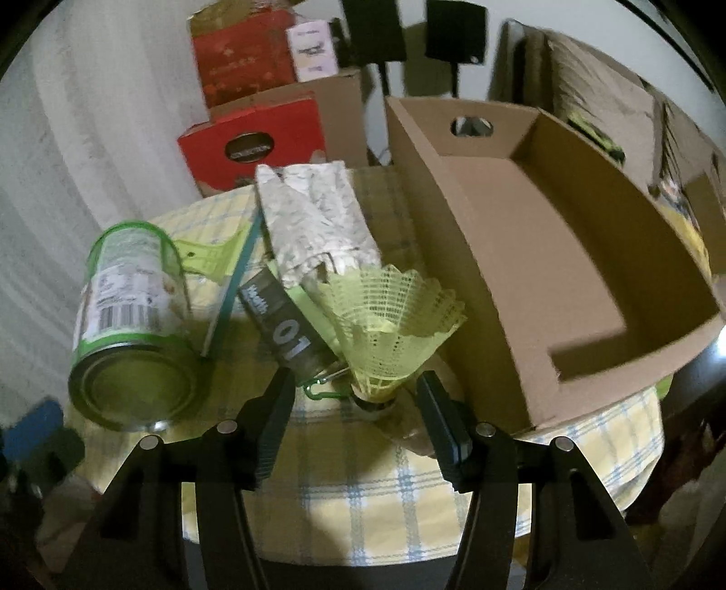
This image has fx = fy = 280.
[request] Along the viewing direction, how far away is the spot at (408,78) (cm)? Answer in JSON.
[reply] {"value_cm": 74.0}
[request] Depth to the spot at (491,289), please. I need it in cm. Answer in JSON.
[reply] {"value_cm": 9.6}
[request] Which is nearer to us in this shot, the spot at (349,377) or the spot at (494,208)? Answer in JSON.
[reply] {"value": "spot at (349,377)"}
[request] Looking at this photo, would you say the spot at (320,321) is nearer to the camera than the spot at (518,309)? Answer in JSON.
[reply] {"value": false}
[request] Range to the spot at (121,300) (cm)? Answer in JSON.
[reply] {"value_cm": 12.0}
